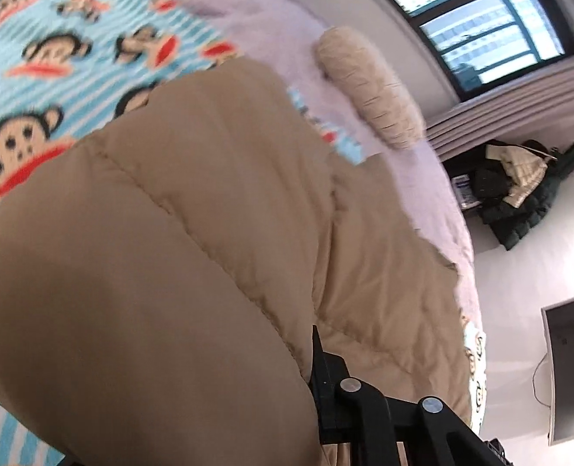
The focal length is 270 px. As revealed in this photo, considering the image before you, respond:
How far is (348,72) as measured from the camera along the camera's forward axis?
1.434 ft

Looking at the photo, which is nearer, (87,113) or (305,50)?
(87,113)

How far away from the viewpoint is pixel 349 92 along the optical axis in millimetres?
458

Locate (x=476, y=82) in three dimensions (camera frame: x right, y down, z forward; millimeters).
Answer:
(1250, -1054, 1247)

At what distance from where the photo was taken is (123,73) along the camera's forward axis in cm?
15.6

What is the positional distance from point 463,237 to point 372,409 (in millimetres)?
989

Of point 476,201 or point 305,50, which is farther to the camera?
point 476,201

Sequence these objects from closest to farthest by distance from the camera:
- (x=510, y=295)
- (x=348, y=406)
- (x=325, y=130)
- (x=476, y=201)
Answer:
(x=348, y=406) < (x=325, y=130) < (x=510, y=295) < (x=476, y=201)

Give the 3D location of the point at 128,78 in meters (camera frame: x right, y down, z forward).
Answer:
(-0.121, -0.127, 0.159)

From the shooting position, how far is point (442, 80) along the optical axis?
127.2 cm

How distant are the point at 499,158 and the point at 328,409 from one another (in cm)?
193.0

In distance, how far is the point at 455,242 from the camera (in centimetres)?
73.6

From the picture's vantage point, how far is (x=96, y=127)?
0.438 ft

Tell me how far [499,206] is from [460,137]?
49.2 centimetres

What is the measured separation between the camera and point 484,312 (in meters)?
1.233

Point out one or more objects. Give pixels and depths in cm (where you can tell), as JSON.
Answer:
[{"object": "pillow", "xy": [370, 85], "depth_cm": 43.4}, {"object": "tan jacket", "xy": [201, 246]}]

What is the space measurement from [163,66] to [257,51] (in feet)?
0.645

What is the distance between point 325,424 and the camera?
0.064 metres
